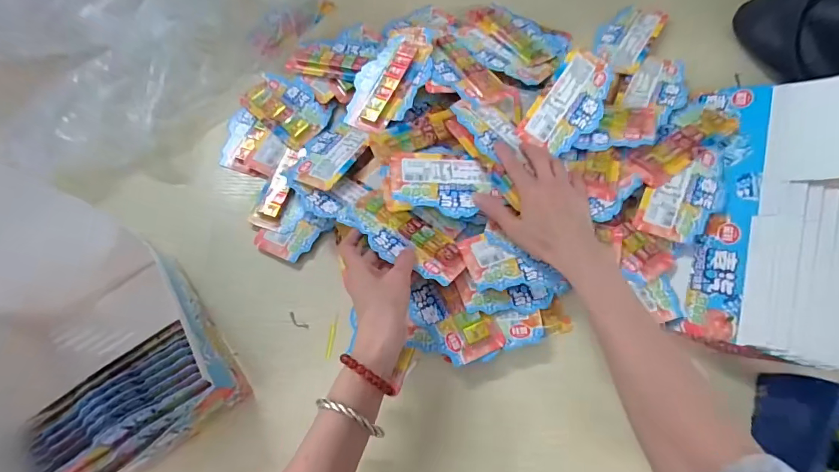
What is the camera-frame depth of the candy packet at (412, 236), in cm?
44.7
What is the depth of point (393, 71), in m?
0.53
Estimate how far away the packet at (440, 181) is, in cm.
46.3
